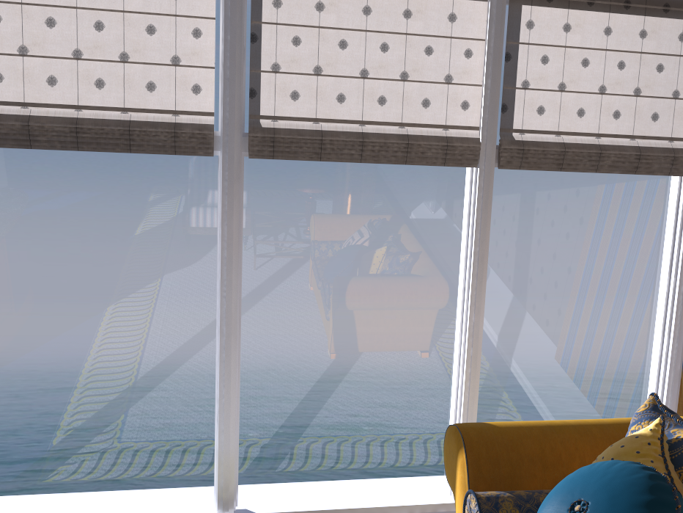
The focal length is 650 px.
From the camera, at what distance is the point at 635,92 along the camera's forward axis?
3979mm

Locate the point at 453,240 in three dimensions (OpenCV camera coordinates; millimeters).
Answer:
(4667, -674, 27061)

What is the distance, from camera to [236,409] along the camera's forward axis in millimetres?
3888

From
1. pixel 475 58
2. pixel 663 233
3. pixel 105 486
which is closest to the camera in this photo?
pixel 475 58

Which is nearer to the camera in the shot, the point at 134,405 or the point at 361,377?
the point at 134,405

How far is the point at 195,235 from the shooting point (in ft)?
81.3

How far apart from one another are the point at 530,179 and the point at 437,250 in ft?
16.7

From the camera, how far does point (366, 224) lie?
2659 cm

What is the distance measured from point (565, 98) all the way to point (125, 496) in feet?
17.4

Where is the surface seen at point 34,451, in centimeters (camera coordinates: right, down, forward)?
(-1056, 670, 2253)

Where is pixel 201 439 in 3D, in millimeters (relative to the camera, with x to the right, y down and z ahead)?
(-5242, 6823, 24403)

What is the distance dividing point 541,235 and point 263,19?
25197mm

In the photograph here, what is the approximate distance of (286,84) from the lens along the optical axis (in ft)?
11.9

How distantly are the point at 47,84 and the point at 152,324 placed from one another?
21.4 m

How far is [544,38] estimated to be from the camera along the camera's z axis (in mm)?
3839

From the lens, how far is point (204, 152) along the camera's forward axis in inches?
142

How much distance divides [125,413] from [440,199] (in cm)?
1490

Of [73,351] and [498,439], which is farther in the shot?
[73,351]

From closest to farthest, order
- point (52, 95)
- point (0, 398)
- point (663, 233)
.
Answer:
point (52, 95) < point (0, 398) < point (663, 233)

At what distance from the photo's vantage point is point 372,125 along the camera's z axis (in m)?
3.75

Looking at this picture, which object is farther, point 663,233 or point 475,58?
point 663,233

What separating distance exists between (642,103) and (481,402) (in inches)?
942

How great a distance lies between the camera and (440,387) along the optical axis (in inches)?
1044
